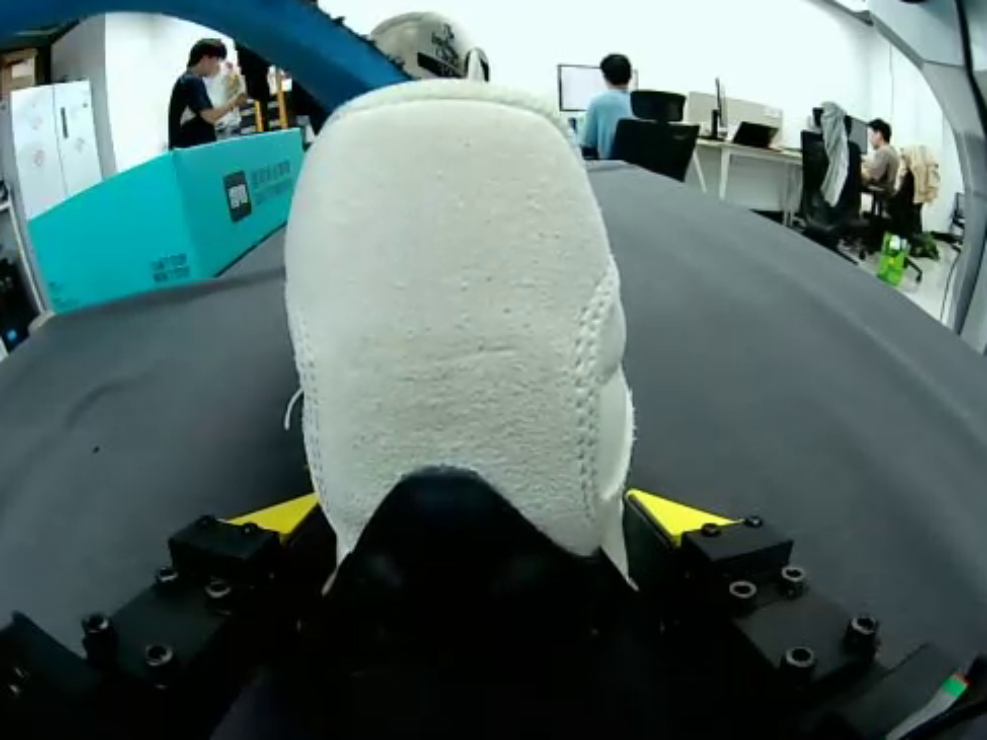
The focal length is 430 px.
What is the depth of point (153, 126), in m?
2.483
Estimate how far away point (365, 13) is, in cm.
233.6
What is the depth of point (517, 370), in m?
0.069
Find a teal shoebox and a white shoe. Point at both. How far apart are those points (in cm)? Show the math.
Teal shoebox: at (177, 215), depth ~ 32.1 cm
White shoe: at (457, 321), depth ~ 6.8 cm
Gap in the image plane ~ 30.9 cm
Depth gap = 32.1 - 6.8 = 25.3 cm
Distance = sqrt(gap in the image plane**2 + depth gap**2) = sqrt(30.9**2 + 25.3**2) = 39.9 cm
